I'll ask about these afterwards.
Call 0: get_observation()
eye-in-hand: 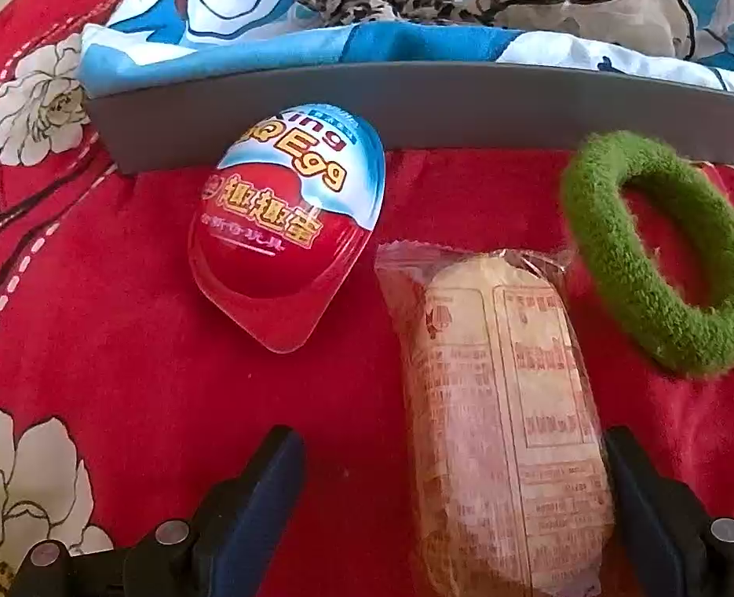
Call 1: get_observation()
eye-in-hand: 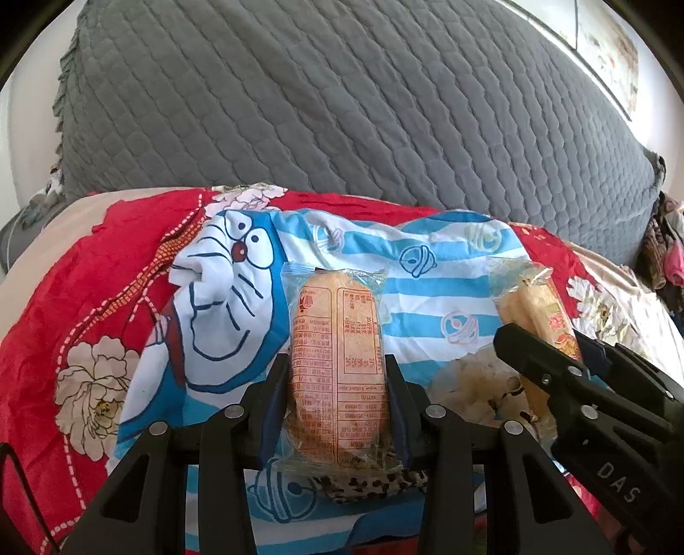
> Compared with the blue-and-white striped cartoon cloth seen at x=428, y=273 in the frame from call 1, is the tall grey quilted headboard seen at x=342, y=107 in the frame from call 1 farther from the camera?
yes
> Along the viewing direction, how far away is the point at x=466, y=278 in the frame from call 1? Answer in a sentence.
The distance from the camera to the point at x=466, y=278 in the frame from call 1 is 23 centimetres.
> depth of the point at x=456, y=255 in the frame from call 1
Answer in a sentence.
From the lens, the point at x=456, y=255 in the frame from call 1 is about 23 centimetres away.
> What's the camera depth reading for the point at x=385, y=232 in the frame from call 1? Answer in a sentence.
Along the camera's viewing axis, the point at x=385, y=232 in the frame from call 1 is 23 centimetres out.
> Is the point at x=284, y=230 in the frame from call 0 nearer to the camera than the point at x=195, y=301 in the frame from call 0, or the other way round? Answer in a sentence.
Depth-wise, of the point at x=195, y=301 in the frame from call 0 and the point at x=284, y=230 in the frame from call 0, the nearer is the point at x=284, y=230 in the frame from call 0.
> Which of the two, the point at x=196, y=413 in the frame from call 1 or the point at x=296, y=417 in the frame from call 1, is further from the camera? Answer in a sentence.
Of the point at x=196, y=413 in the frame from call 1 and the point at x=296, y=417 in the frame from call 1, the more distant from the viewpoint is the point at x=196, y=413 in the frame from call 1.
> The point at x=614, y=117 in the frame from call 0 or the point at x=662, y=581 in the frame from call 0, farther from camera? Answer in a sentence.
Of the point at x=614, y=117 in the frame from call 0 and the point at x=662, y=581 in the frame from call 0, the one with the larger depth is the point at x=614, y=117 in the frame from call 0.
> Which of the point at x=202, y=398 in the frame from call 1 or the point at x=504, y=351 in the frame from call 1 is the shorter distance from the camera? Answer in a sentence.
Measured from the camera, the closer of the point at x=202, y=398 in the frame from call 1 and the point at x=504, y=351 in the frame from call 1 is the point at x=504, y=351 in the frame from call 1.
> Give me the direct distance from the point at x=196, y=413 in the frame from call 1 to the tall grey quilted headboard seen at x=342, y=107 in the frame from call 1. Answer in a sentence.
As the crow flies, the point at x=196, y=413 in the frame from call 1 to the tall grey quilted headboard seen at x=342, y=107 in the frame from call 1 is 44 centimetres.
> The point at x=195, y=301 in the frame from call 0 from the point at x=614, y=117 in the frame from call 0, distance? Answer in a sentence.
The actual distance between the point at x=195, y=301 in the frame from call 0 and the point at x=614, y=117 in the frame from call 0 is close to 15 centimetres.
